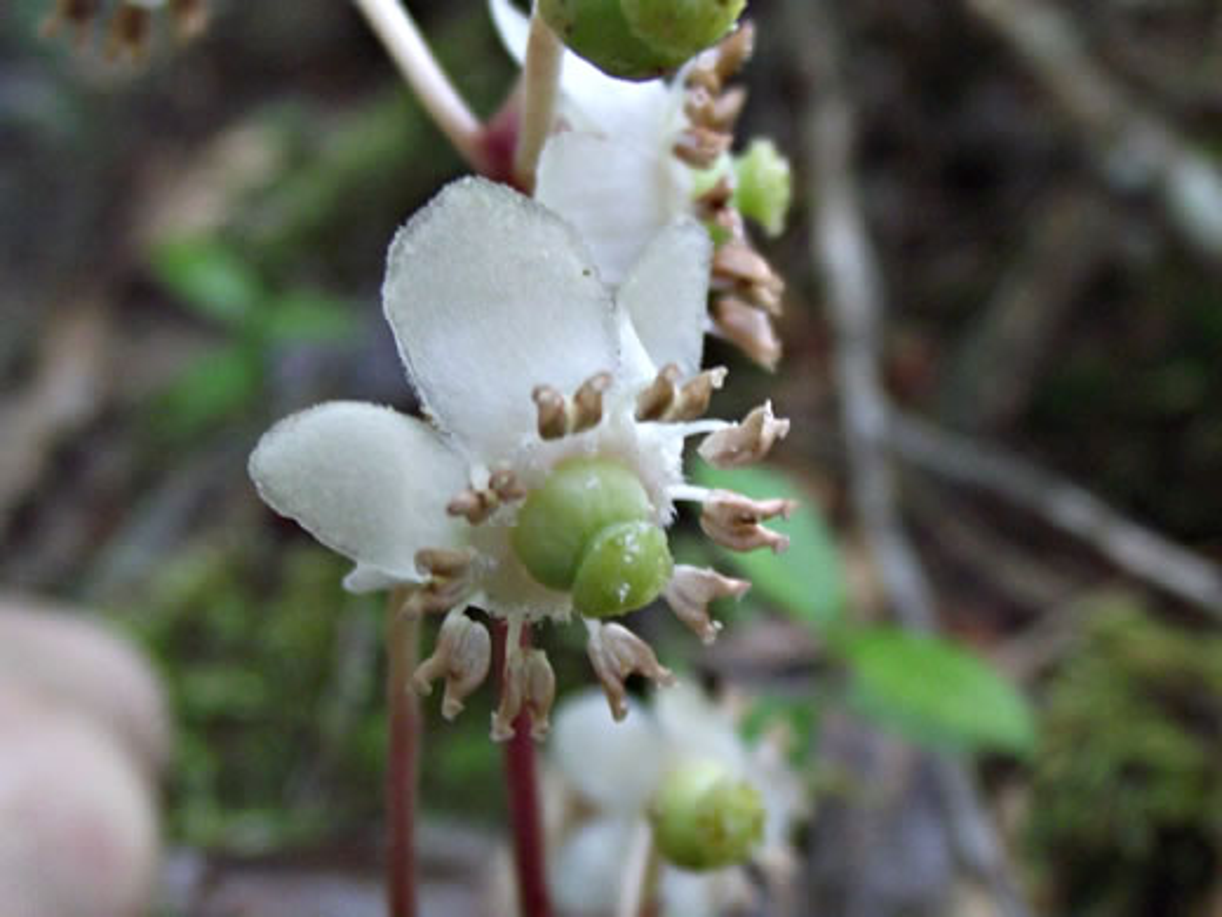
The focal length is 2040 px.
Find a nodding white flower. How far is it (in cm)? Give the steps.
Position in the image: (527, 443)
Edges: (508, 734), (541, 208)
Apparent span = sqrt((541 - 508)^2 + (734 - 208)^2) = 527 px
Physical span ≈ 1.4 cm
Depth = focal length * physical span / apparent span = 2040 * 1.4 / 527 = 5.4 cm
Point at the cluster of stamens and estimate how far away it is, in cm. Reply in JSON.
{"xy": [717, 208], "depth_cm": 6.2}
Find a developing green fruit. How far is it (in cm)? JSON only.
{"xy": [593, 537], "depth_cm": 5.5}
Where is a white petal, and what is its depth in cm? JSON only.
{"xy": [494, 311], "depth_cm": 5.5}
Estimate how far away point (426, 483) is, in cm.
5.6
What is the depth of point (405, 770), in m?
0.07
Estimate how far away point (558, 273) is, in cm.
5.5
